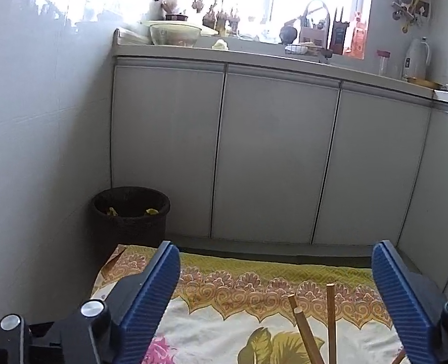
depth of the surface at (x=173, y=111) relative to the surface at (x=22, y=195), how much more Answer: 473 mm.
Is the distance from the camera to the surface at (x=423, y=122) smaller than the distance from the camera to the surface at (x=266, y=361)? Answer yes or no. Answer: No.
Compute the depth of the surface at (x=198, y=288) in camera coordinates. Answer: 566 mm.
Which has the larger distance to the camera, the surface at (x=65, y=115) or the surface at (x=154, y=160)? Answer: The surface at (x=154, y=160).
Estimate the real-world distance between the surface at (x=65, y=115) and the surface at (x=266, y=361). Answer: 724 mm.
